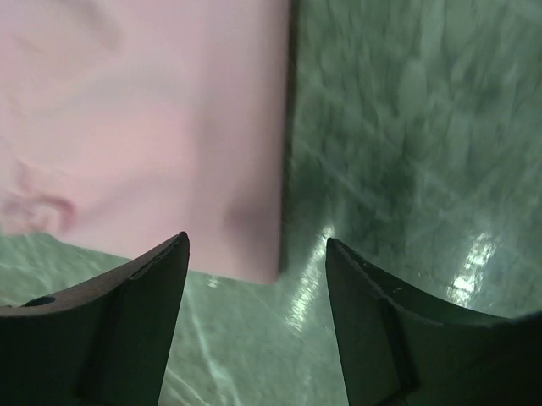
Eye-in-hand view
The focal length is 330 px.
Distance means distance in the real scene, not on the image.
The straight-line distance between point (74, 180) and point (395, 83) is 21.5cm.
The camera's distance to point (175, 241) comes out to 13.4cm.
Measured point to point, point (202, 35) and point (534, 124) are 17.5cm apart.
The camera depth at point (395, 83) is 16.0cm.
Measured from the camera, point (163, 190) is 21.4cm away.
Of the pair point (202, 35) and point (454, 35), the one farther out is point (202, 35).
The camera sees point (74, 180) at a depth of 23.2cm.
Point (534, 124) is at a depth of 14.2cm.
